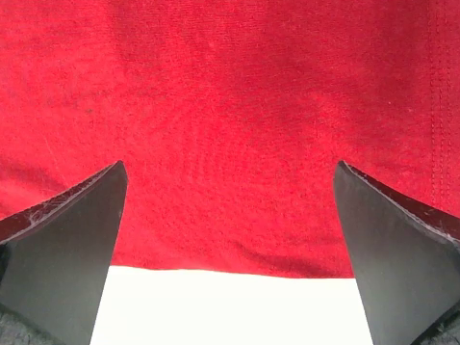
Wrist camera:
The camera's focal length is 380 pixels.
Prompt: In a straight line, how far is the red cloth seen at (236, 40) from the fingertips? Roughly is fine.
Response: 7 centimeters

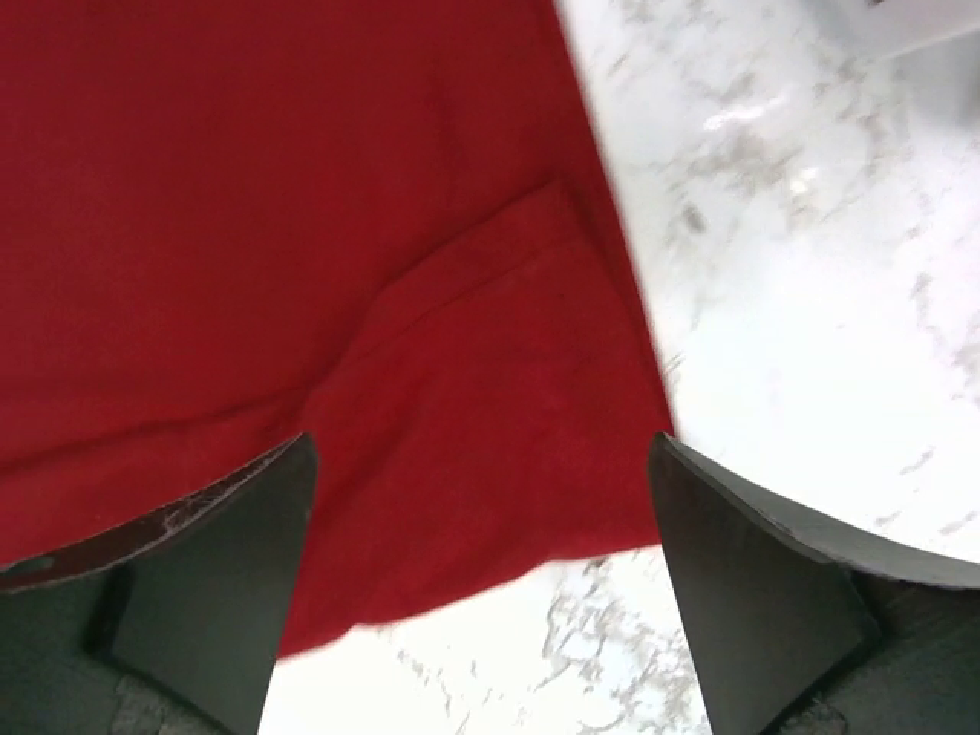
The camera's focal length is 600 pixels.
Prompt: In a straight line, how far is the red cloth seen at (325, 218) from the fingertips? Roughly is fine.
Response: 13 centimeters

